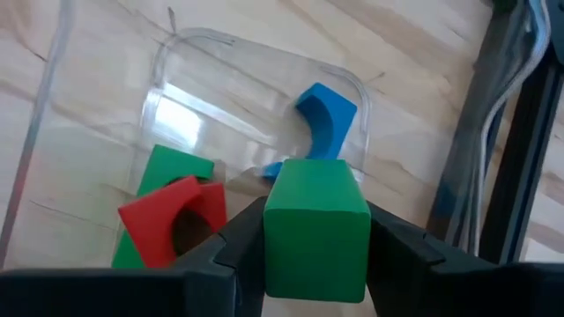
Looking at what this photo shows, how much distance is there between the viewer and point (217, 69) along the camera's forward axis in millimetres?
179

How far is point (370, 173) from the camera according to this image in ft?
0.688

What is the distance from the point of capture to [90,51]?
0.159 meters

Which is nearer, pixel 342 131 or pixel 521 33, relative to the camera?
pixel 342 131

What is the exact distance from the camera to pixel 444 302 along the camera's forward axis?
51 millimetres

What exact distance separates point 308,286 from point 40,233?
15.0cm

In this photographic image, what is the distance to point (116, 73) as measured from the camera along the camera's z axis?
0.162 meters

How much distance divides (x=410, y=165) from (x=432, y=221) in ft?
0.153

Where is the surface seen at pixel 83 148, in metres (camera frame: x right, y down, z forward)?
(-0.113, -0.006, 0.155)

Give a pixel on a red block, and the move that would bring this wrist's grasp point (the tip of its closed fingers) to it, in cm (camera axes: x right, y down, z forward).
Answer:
(170, 217), offset (-6.2, 0.7, 1.5)

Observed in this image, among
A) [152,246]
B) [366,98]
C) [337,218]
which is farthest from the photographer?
[366,98]

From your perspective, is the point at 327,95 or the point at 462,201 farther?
the point at 462,201

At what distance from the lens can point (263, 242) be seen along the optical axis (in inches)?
3.32

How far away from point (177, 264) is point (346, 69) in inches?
7.25

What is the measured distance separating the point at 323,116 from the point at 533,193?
20.5 cm

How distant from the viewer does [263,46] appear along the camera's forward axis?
0.189 m

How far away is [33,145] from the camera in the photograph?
149 mm

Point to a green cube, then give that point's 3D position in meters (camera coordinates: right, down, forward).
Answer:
(315, 219), at (0.007, 0.017, 0.079)

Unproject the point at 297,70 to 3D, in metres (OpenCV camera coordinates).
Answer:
(0.006, -0.062, 0.196)
